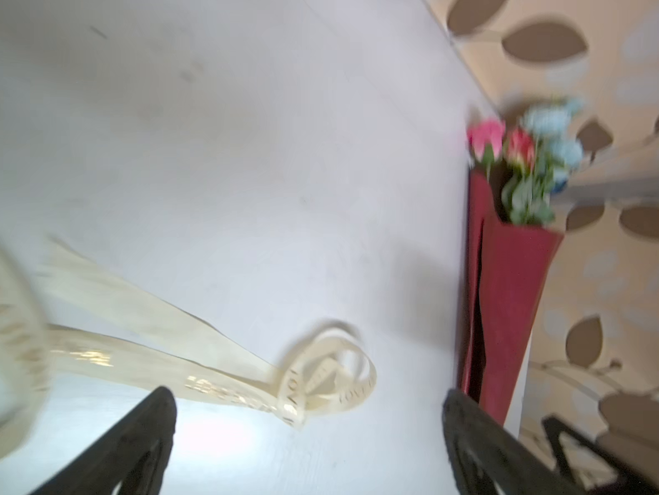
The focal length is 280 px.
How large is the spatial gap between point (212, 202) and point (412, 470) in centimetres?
41.1

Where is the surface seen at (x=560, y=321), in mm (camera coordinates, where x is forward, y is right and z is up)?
(688, 531, -160)

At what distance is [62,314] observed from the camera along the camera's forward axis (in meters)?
0.157

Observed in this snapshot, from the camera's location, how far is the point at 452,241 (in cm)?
44.4

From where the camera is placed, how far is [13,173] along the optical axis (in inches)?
5.64

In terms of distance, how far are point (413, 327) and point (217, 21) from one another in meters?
0.372

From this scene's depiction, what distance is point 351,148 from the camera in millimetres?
306

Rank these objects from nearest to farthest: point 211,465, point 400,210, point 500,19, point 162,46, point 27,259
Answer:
point 27,259
point 162,46
point 211,465
point 400,210
point 500,19

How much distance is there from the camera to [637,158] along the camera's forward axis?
0.599 metres

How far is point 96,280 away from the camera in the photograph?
0.167m

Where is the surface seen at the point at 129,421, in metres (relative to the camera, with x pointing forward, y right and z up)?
(0.072, -0.055, -0.044)

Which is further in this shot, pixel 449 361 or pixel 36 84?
pixel 449 361

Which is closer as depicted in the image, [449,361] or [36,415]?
[36,415]

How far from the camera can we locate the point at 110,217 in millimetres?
171

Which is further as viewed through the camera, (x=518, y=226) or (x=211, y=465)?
(x=518, y=226)

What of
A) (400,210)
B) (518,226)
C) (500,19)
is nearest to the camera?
(400,210)

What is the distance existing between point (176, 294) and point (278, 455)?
0.169 meters

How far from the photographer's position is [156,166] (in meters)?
0.188

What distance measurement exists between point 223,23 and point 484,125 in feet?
1.289

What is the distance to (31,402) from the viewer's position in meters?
0.149

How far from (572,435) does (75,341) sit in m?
0.434

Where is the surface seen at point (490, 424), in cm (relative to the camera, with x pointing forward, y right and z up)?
(7.9, 4.3, -4.4)

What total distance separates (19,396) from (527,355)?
82.6 cm
